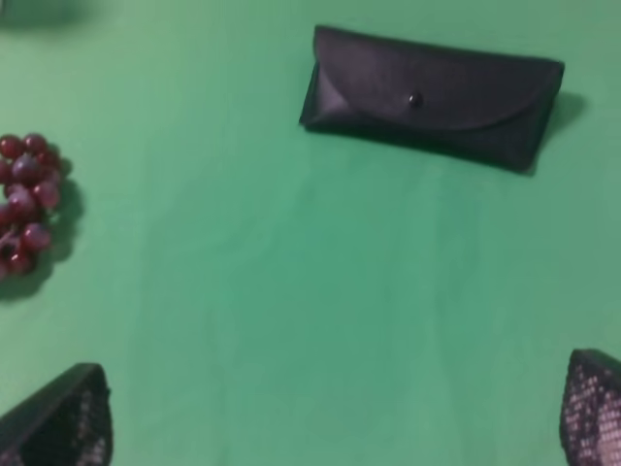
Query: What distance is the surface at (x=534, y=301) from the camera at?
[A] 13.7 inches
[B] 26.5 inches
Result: A
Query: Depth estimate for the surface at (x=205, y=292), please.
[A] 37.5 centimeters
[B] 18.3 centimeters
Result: A
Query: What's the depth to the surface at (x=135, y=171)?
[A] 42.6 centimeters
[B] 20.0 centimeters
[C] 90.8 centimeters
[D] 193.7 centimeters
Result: A
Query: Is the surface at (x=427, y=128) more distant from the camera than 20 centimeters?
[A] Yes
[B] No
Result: A
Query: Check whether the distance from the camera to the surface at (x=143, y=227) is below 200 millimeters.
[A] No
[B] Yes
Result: A
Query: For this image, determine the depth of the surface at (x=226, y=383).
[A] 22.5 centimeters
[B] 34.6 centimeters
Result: B
